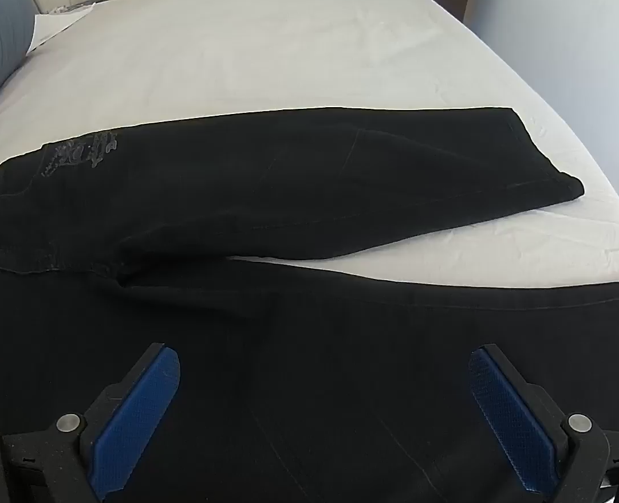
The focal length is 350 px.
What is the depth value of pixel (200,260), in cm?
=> Around 32.4 cm.
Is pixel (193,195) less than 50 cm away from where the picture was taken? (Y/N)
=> Y.
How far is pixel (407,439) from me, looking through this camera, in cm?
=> Around 23.0 cm.
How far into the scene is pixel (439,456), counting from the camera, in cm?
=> Around 22.0 cm.
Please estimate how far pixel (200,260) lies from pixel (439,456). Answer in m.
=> Around 0.267 m.
